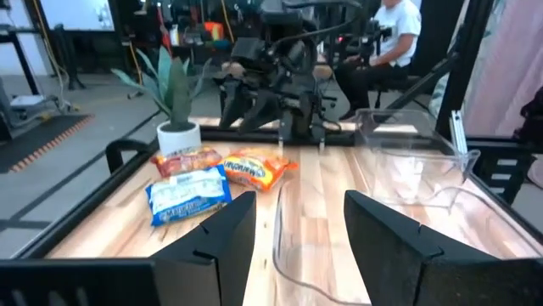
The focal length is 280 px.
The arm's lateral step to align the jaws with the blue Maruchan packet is 16.7 centimetres to the left.
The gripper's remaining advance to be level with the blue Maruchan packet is 32.4 centimetres.
